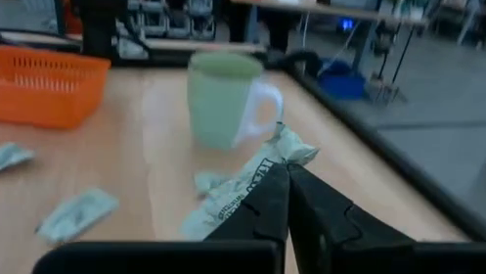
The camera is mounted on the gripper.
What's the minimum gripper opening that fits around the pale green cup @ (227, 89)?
10.6 cm

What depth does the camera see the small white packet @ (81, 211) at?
27.3 cm

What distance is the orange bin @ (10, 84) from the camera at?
34.4 cm

